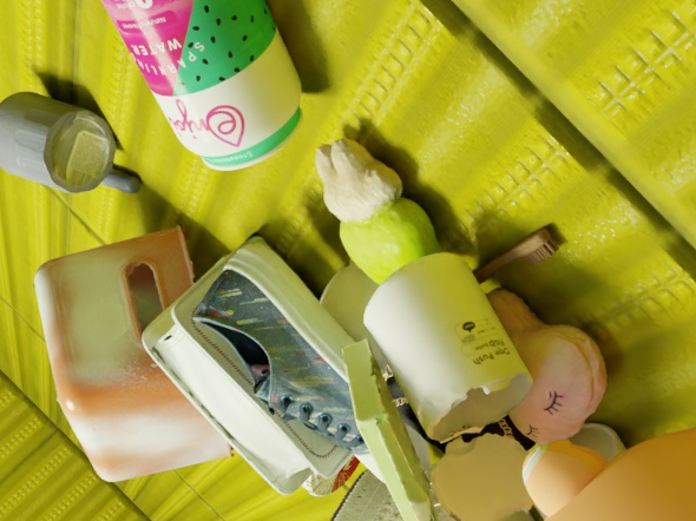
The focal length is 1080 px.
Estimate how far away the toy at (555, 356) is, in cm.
71.3
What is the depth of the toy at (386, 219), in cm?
72.6
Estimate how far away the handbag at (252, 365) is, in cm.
93.8
